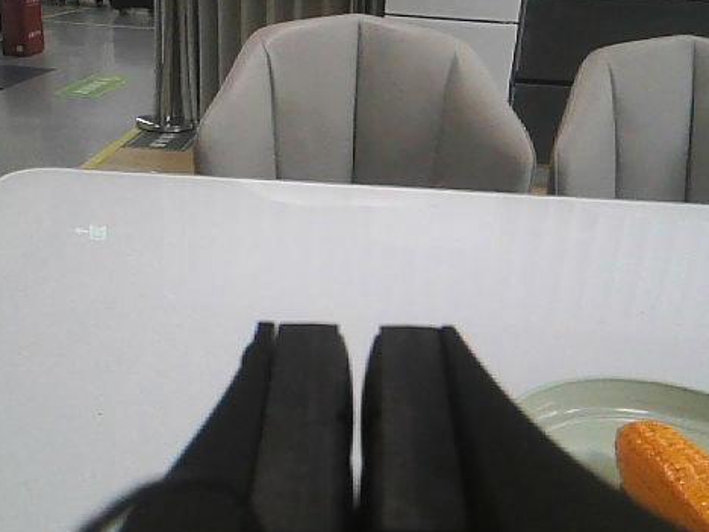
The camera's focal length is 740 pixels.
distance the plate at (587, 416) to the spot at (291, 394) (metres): 0.392
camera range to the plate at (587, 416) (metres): 0.451
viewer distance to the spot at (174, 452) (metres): 0.426
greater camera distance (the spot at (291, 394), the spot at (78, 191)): spot at (78, 191)
